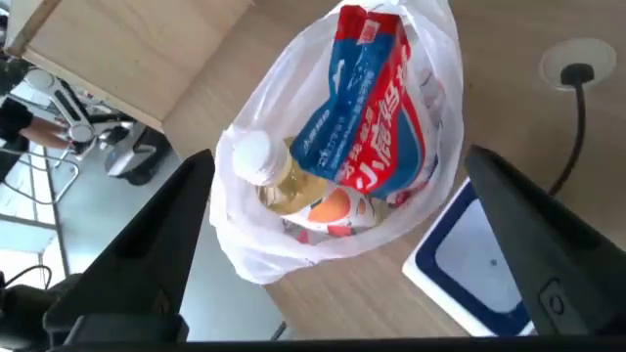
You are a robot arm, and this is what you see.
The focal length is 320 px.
Prompt: Distance from the spot at pixel (438, 154) to the spot at pixel (183, 128) (meters)? Format: JSON
Response: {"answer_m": 0.510}

Prompt: How far away from the viewer does the spot at pixel (519, 143) sit (meters)? Format: JSON
Response: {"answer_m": 0.309}

Prompt: Would you say the spot at pixel (314, 133) or the spot at pixel (438, 154) is farther from the camera? Format: JSON
Response: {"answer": "spot at pixel (438, 154)"}

Prompt: Is the distance from the camera to the spot at pixel (219, 30) smaller than the distance from the camera to the spot at pixel (610, 139)? Format: JSON
Response: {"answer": false}

